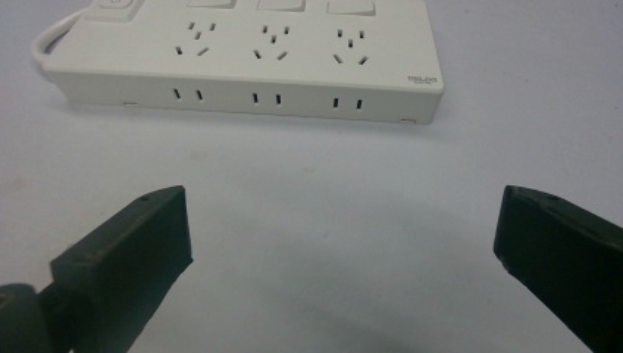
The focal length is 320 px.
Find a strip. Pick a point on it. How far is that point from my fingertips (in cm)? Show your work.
Where the fingertips would meet: pixel (336, 194), depth ≈ 11.2 cm
Strip: pixel (243, 61), depth ≈ 17.3 cm
Ahead = object depth - fingertip depth = 17.3 - 11.2 = 6.1 cm
Right of the fingertips ≈ -4.6 cm
Down from the fingertips ≈ -6.9 cm
Total distance = sqrt(ahead^2 + right^2 + down^2) = sqrt(6.1^2 + (-4.6)^2 + (-6.9)^2) = 10.3 cm
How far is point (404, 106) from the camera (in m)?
0.17
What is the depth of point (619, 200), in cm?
15.6
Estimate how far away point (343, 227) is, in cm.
14.7
